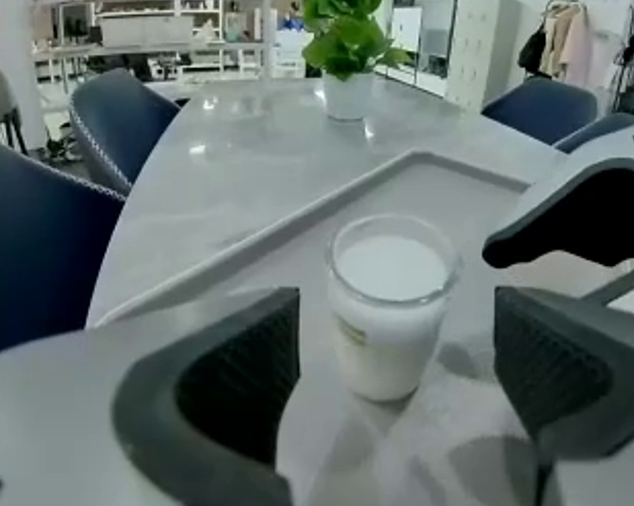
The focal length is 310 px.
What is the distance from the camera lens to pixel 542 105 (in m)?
0.72

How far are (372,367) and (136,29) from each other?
9.139ft

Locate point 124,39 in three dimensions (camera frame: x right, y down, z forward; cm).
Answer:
(-157.9, -143.8, 190.7)

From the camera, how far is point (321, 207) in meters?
0.29

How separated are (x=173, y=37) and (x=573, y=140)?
267.1cm

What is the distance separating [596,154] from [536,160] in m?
0.40

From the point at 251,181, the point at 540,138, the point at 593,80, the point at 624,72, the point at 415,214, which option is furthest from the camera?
the point at 593,80

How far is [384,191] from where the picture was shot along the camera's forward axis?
1.101 ft

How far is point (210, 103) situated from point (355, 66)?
0.37 m

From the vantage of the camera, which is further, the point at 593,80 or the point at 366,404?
the point at 593,80

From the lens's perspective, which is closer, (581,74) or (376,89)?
(376,89)

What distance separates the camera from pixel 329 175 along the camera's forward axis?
0.40 m

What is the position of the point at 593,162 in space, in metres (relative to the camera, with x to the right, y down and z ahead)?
(0.137, -0.036, 0.111)

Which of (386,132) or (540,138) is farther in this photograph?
(540,138)

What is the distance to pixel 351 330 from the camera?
0.14 metres

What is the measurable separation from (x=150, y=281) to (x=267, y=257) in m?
0.10

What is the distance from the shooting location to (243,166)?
16.67 inches

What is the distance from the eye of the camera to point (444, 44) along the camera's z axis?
4196 mm

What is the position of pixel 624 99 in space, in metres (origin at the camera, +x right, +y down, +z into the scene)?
(3.037, -1.313, 1.831)

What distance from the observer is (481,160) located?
1.393 feet

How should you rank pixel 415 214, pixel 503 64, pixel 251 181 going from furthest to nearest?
pixel 503 64 → pixel 251 181 → pixel 415 214

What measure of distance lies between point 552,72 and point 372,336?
366.7 cm

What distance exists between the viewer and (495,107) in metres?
0.87
